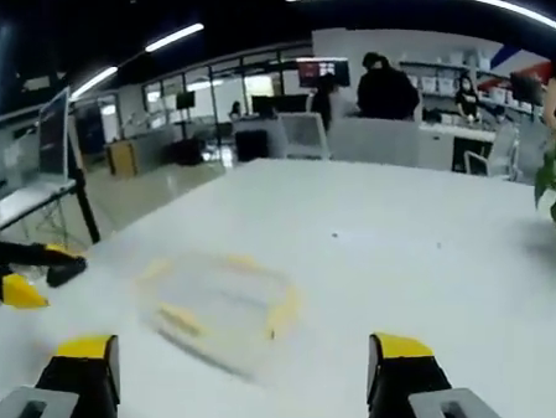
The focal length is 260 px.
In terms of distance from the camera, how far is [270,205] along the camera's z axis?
67.0cm

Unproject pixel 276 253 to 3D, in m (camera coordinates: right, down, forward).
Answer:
(-0.001, 0.078, 0.458)

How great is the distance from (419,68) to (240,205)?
502.2cm

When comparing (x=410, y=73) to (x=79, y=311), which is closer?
(x=79, y=311)

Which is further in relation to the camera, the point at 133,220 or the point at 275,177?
the point at 133,220

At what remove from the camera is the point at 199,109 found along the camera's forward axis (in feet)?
16.401

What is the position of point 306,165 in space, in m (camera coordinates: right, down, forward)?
(0.115, -0.171, 1.031)

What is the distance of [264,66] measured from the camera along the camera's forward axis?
4716mm

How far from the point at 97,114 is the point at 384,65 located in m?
5.319

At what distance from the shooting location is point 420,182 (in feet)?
2.496

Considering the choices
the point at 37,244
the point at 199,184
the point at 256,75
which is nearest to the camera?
the point at 37,244

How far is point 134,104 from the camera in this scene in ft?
15.746

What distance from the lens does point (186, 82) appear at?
4.888 meters

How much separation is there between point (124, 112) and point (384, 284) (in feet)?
19.437

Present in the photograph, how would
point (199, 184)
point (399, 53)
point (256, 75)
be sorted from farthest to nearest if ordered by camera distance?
point (256, 75), point (399, 53), point (199, 184)

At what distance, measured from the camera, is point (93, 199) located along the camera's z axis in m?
3.282

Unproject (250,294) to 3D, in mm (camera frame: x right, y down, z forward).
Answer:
(-37, 123, 362)

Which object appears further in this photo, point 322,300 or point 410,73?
point 410,73

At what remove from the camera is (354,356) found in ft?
0.820

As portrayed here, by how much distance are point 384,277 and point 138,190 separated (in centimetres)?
381.9

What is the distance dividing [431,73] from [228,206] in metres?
5.089

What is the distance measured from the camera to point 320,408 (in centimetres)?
19.5

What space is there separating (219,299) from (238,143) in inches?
161.82
